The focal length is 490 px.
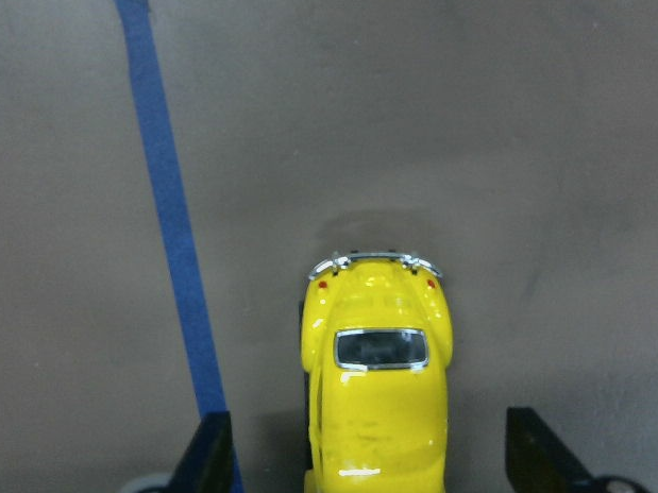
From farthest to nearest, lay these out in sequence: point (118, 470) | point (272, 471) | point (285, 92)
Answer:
point (118, 470) > point (285, 92) > point (272, 471)

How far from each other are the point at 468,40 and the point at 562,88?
3.4 centimetres

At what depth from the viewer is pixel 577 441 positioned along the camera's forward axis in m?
0.176

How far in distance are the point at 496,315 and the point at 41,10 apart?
177 mm

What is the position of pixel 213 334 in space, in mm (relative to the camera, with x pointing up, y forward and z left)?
(-30, 171, 40)

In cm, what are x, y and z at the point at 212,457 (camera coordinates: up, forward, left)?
(-5.1, 12.0, 2.8)

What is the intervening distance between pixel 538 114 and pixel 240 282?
4.40 inches

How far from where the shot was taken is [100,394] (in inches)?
6.89

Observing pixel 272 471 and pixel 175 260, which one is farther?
pixel 175 260

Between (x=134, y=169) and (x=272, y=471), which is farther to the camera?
(x=134, y=169)

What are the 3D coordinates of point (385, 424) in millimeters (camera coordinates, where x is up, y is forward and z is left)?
(-49, 135, -15)

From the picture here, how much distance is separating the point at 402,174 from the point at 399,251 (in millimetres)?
26

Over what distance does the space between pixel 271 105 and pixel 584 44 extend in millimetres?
100

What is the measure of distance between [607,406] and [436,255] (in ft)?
0.274

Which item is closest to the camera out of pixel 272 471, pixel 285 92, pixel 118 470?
pixel 272 471

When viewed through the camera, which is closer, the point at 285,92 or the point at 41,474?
the point at 285,92

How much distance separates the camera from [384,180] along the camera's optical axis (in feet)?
0.527

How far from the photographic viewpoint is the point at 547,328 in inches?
6.65

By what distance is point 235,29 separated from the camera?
15.3cm

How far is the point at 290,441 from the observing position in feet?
0.581

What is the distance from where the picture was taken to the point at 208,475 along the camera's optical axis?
0.377 feet

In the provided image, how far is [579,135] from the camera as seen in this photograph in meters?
0.157

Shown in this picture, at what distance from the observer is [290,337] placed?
0.170 m
